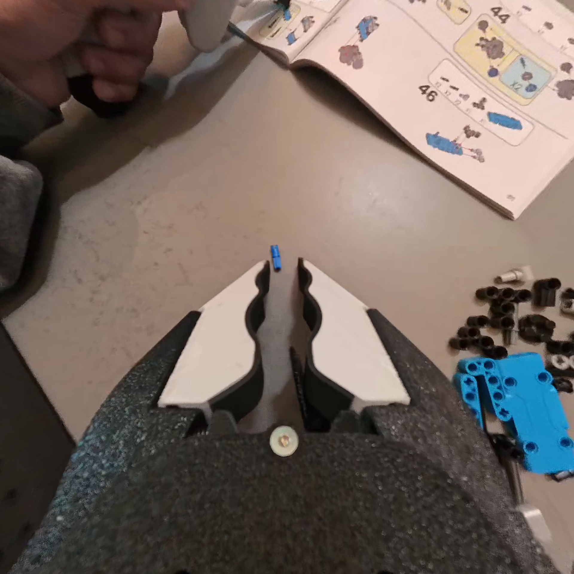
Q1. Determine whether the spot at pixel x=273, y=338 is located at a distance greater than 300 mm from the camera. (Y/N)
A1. N.

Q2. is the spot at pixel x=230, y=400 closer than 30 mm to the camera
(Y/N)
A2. N.

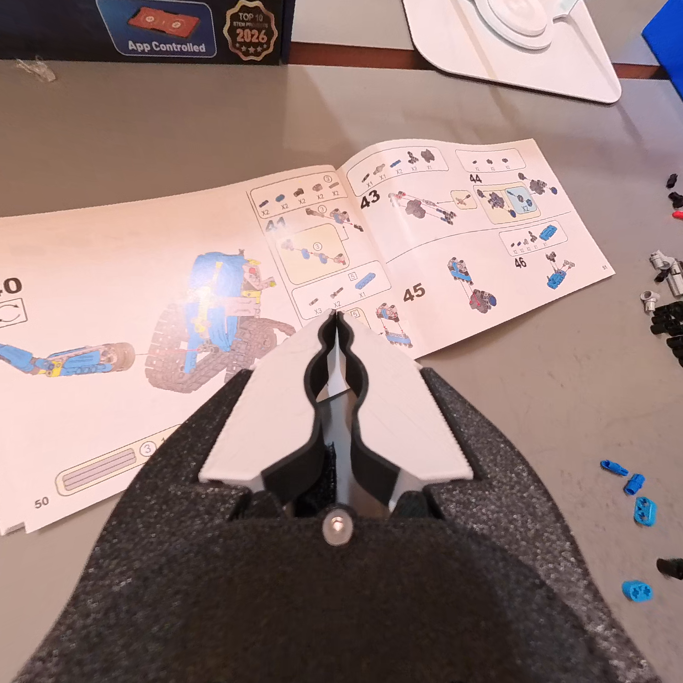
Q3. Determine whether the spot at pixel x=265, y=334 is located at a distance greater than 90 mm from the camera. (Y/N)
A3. Y.

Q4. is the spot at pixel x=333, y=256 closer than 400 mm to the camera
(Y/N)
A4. Y.

